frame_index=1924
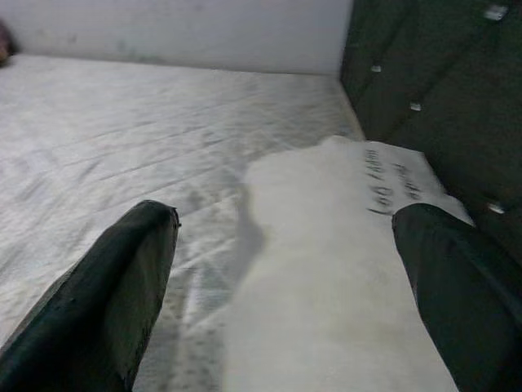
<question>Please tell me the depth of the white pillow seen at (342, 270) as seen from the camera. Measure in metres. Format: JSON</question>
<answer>{"result_m": 0.329}</answer>
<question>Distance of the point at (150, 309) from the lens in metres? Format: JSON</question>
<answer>{"result_m": 0.081}</answer>
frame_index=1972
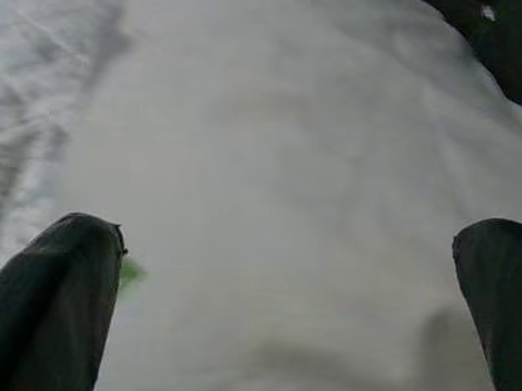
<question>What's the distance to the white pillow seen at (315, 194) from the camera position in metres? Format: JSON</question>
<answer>{"result_m": 0.235}</answer>
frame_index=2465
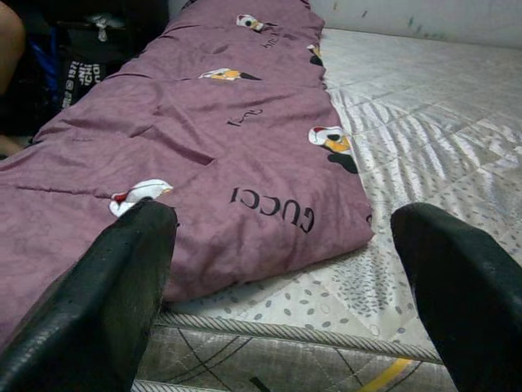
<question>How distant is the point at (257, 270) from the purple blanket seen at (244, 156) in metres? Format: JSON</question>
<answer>{"result_m": 0.144}</answer>
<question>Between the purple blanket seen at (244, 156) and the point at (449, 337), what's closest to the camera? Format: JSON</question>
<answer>{"result": "point at (449, 337)"}</answer>
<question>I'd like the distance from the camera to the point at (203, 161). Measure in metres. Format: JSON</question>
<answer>{"result_m": 0.474}</answer>
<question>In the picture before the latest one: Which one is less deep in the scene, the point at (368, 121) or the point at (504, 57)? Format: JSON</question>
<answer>{"result": "point at (368, 121)"}</answer>
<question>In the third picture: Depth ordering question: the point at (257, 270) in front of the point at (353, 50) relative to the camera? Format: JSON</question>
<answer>{"result": true}</answer>
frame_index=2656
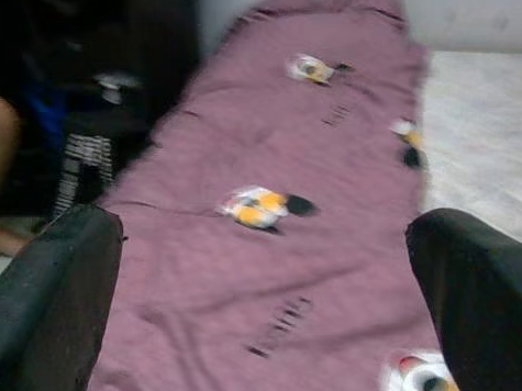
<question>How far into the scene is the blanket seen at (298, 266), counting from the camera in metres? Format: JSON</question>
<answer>{"result_m": 0.560}</answer>
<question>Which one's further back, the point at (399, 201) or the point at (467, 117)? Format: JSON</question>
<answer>{"result": "point at (467, 117)"}</answer>
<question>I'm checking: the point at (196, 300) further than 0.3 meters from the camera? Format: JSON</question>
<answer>{"result": true}</answer>
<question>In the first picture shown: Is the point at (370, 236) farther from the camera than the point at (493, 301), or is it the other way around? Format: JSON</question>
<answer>{"result": "point at (370, 236)"}</answer>
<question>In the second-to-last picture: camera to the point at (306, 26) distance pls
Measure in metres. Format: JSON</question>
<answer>{"result_m": 1.126}</answer>
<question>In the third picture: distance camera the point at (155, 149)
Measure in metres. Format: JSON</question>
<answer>{"result_m": 0.482}</answer>
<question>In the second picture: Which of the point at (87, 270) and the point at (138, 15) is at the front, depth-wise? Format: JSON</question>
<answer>{"result": "point at (87, 270)"}</answer>
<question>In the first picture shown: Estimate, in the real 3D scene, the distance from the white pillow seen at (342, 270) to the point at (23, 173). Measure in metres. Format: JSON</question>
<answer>{"result_m": 0.698}</answer>
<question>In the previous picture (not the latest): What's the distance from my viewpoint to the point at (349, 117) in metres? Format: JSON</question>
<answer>{"result_m": 0.687}</answer>
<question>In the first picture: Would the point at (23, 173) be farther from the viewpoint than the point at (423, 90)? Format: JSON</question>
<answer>{"result": true}</answer>
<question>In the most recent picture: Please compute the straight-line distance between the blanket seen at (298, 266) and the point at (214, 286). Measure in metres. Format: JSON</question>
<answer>{"result_m": 0.106}</answer>
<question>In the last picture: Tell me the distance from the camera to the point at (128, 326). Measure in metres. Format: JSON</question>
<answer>{"result_m": 0.499}</answer>
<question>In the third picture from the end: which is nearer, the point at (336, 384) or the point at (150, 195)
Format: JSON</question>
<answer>{"result": "point at (336, 384)"}</answer>
